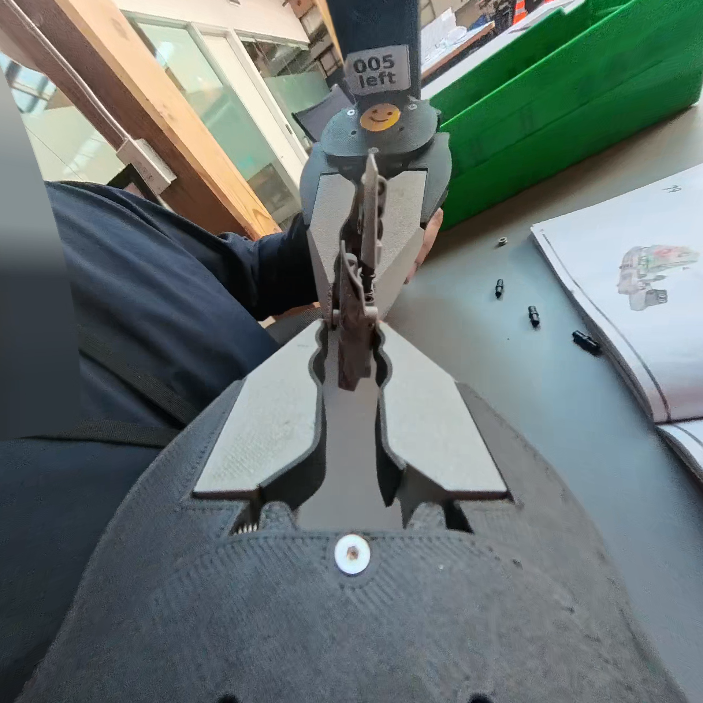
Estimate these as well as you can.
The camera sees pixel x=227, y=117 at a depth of 360.9 centimeters.
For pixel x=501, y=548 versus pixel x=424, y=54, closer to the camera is pixel x=501, y=548.
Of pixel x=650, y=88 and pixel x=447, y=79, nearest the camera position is pixel x=650, y=88.
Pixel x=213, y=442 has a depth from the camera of 7.4 centimeters.
